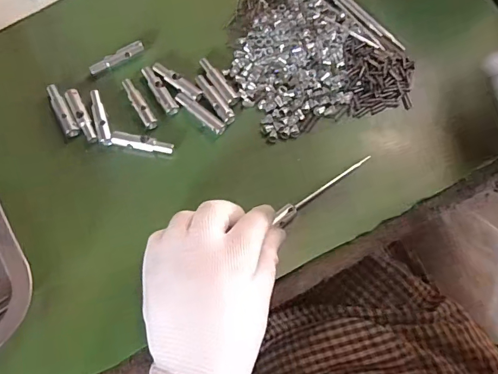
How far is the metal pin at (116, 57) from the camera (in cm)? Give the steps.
Endpoints: (89, 73), (143, 44)
Actual size ≈ 5.4 cm
Size in pixels = √((143 - 89)² + (73 - 44)²) = 61 px
Focal length ≈ 410 px
Depth = focal length · actual size / size in pixels = 410 · 5.4 / 61 = 36.3 cm
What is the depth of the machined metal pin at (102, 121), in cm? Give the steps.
Endpoints: (93, 89), (107, 145)
Actual size ≈ 4.8 cm
Size in pixels = √((107 - 93)² + (145 - 89)²) = 58 px
Depth = focal length · actual size / size in pixels = 410 · 4.8 / 58 = 33.9 cm
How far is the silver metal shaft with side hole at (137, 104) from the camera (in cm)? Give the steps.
Endpoints: (124, 79), (154, 129)
Actual size ≈ 4.9 cm
Size in pixels = √((154 - 124)² + (129 - 79)²) = 58 px
Depth = focal length · actual size / size in pixels = 410 · 4.9 / 58 = 34.6 cm
